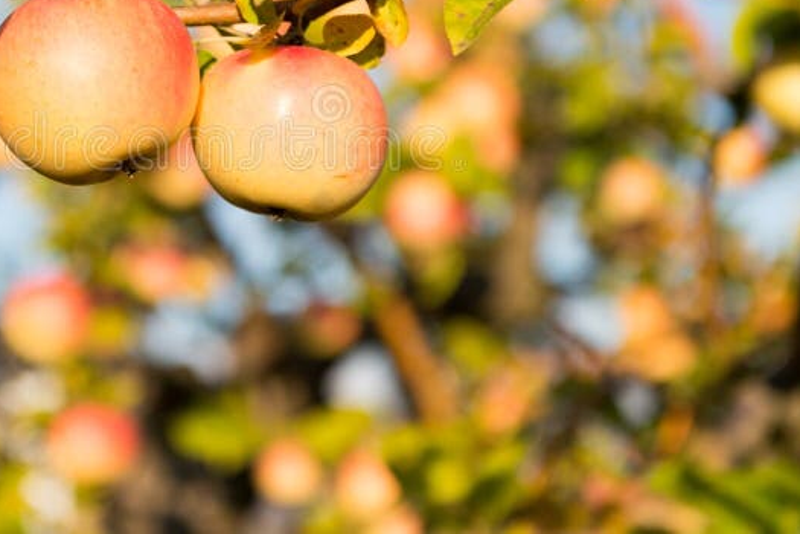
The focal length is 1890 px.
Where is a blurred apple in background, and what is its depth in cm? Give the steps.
Location: (46, 318)
Edge pixels: (5, 340), (87, 293)
Size in the image = sqrt((87 - 5)**2 + (340 - 293)**2) = 95 px
True size ~ 7.8 cm
Distance from the camera = focal length * true size / size in the image = 1890 * 7.8 / 95 = 155.2 cm
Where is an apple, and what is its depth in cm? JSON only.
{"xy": [90, 81], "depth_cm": 58.0}
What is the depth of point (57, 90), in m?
0.581
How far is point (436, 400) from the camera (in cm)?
141.4
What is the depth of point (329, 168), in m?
0.603
